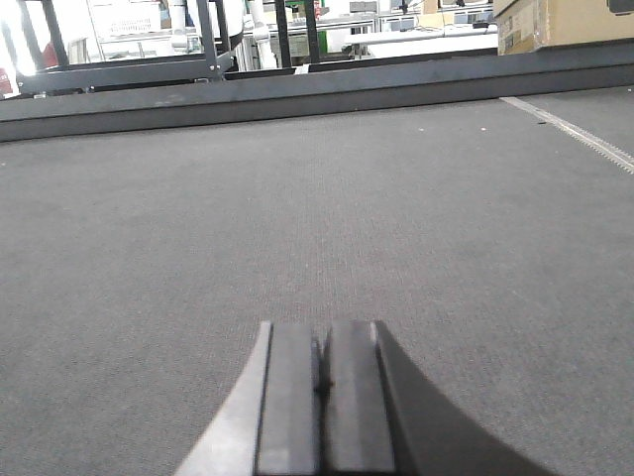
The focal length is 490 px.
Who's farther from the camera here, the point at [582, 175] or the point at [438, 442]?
The point at [582, 175]
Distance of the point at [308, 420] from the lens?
8.3 cm
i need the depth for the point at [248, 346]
33.9 cm
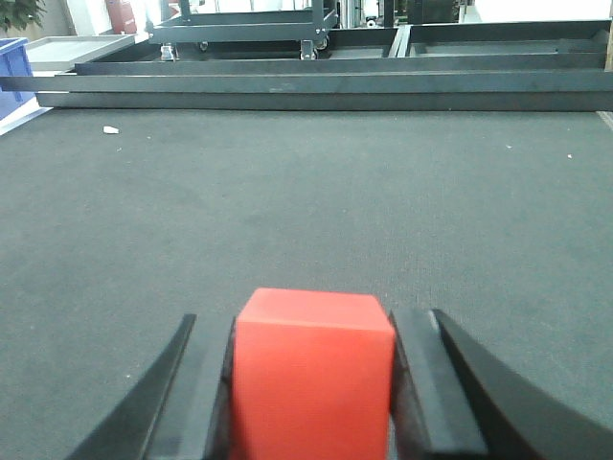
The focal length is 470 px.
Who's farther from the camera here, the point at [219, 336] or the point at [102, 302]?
The point at [102, 302]
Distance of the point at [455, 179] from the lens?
73.5 cm
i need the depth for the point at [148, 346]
47.8 cm
